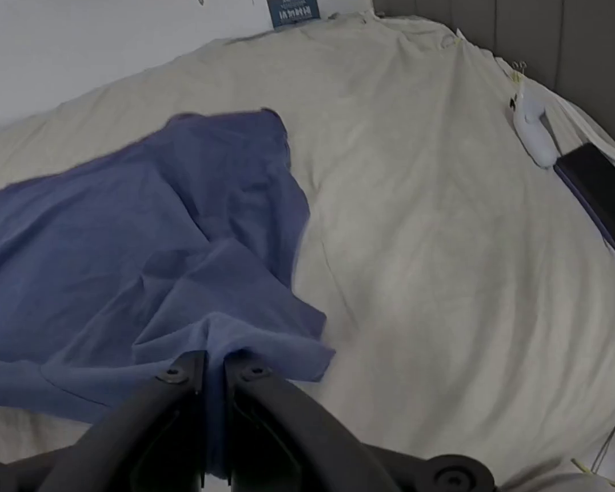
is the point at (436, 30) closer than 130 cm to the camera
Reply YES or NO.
YES
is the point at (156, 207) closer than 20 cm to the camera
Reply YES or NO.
NO
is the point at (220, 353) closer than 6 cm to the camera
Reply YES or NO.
NO
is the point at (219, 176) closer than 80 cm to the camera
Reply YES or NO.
YES
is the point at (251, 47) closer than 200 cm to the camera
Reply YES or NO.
YES
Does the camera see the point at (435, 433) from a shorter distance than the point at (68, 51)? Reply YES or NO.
YES
